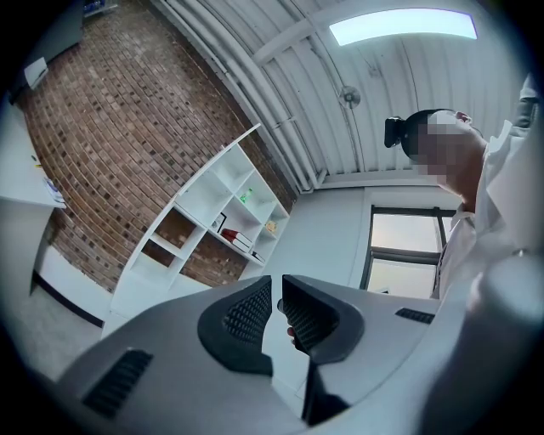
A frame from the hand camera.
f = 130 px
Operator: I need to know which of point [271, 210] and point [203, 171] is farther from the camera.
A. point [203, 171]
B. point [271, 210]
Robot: B
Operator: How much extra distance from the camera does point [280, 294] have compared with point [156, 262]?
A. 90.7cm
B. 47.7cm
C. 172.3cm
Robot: B
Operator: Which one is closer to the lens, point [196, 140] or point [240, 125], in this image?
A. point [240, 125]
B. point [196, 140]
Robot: B
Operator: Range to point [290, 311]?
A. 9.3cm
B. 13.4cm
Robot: A
